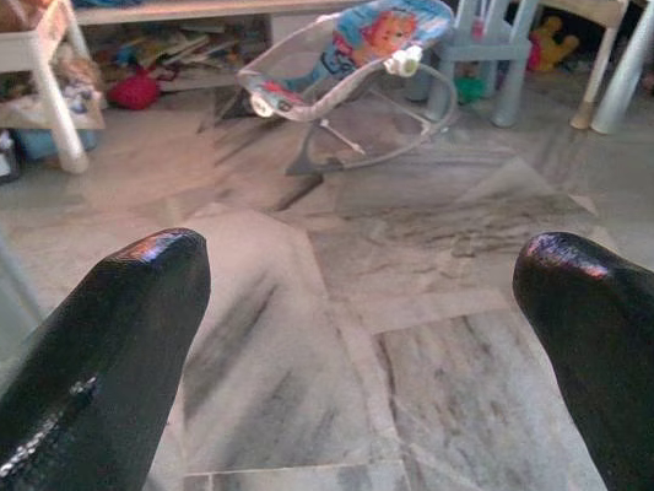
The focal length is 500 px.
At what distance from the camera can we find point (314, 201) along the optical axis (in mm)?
1340

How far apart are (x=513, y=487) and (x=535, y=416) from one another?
0.139m

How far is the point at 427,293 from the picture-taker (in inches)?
43.11

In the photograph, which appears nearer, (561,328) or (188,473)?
(561,328)

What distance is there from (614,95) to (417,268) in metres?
0.946

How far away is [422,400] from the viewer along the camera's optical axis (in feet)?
2.985

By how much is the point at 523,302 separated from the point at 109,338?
7.8 cm

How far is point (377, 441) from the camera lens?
0.857m

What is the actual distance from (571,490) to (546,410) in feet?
0.441

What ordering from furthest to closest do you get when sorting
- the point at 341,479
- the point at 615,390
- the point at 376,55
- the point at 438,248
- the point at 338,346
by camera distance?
the point at 376,55 → the point at 438,248 → the point at 338,346 → the point at 341,479 → the point at 615,390

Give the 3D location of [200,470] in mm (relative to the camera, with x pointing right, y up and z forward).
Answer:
(-204, -363, 824)

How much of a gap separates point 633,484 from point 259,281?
3.515 ft

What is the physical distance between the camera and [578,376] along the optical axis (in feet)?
0.267

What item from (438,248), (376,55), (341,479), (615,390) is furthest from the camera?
(376,55)

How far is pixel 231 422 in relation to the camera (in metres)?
0.881

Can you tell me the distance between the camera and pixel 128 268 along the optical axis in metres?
0.075

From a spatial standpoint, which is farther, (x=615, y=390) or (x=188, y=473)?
(x=188, y=473)

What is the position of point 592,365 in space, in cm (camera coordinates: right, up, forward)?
(4.1, -1.9, 7.7)

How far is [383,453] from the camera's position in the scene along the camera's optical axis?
2.767ft

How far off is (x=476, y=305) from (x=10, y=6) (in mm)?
1268

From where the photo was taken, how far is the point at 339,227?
1.262 m

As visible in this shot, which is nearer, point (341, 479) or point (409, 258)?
point (341, 479)

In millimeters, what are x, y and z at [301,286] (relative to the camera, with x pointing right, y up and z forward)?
(-56, -90, 1110)
